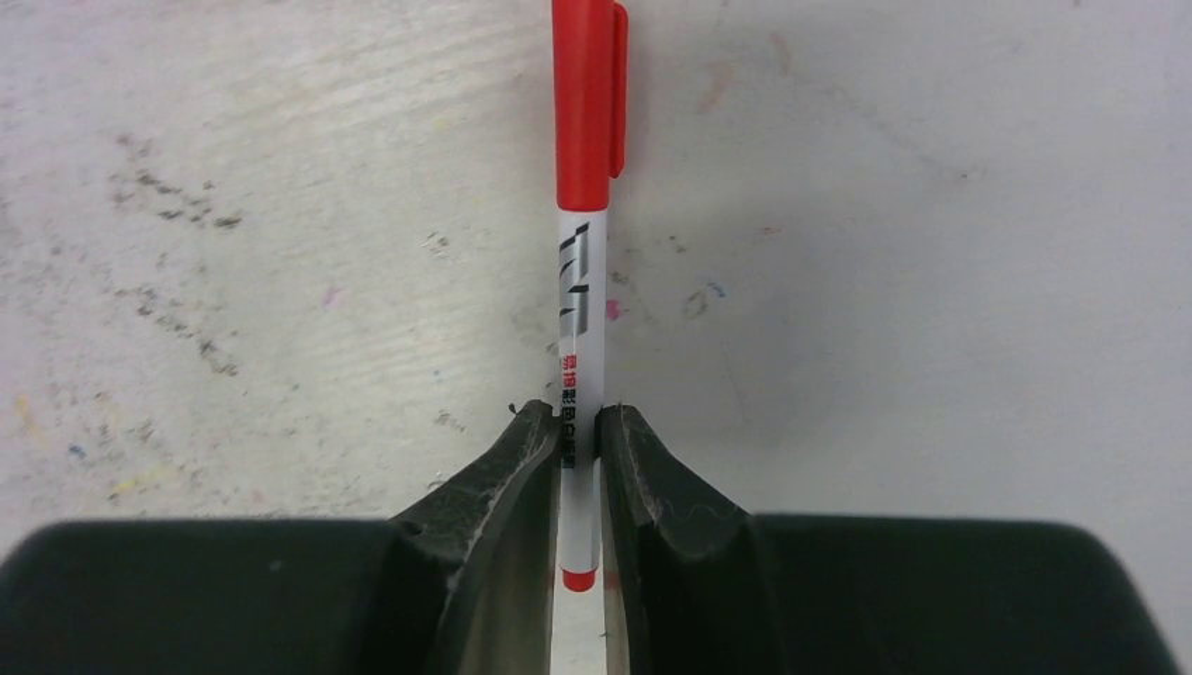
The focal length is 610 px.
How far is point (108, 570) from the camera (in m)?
0.030
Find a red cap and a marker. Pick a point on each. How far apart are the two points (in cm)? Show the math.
Red cap: pixel (598, 134), depth ≈ 12.0 cm
Marker: pixel (598, 45), depth ≈ 11.4 cm
Difference in the image plane ≈ 1.5 cm
Depth difference = 12.0 − 11.4 = 0.6 cm
Distance = √(difference in the image plane² + depth difference²) = √(1.5² + 0.6²) = 1.6 cm
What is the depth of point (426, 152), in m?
0.137
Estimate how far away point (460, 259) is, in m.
0.146
